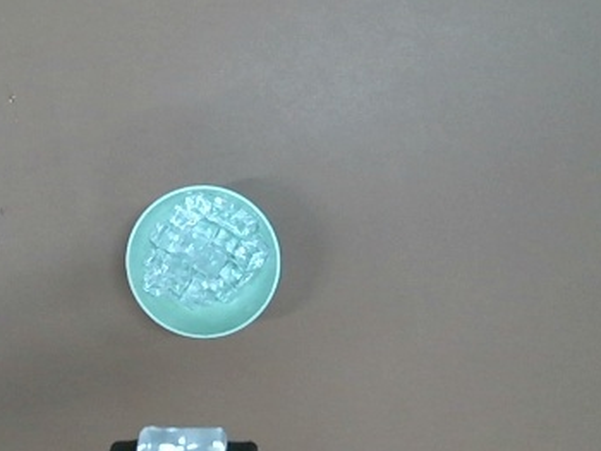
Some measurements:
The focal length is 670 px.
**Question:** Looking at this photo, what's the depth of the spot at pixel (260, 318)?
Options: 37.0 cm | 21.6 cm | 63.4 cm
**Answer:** 63.4 cm

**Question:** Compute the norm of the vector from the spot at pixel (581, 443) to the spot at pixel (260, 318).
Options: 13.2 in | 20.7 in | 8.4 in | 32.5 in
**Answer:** 13.2 in

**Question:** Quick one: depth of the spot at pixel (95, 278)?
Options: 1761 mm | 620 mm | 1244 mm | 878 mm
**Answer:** 620 mm

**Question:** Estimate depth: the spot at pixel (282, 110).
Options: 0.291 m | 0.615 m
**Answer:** 0.615 m

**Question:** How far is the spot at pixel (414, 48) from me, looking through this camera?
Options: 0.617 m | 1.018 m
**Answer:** 0.617 m

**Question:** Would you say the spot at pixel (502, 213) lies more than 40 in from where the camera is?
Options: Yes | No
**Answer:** No

